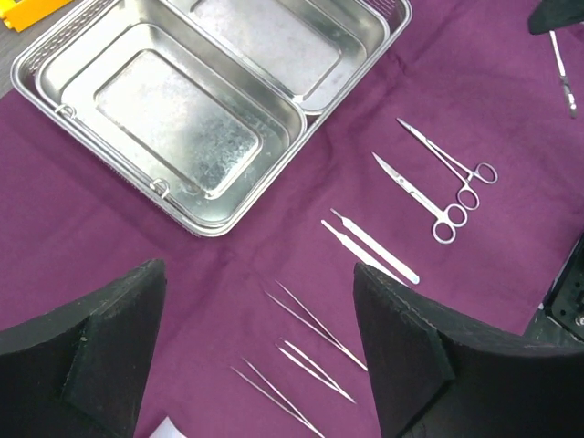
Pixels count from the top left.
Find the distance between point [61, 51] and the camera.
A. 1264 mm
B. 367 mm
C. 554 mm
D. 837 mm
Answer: B.
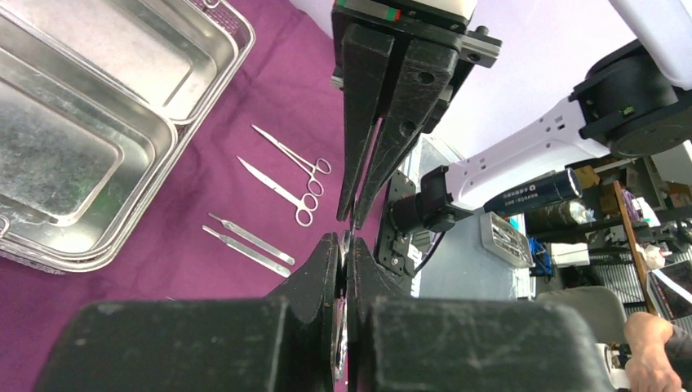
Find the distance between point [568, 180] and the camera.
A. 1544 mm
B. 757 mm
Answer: B.
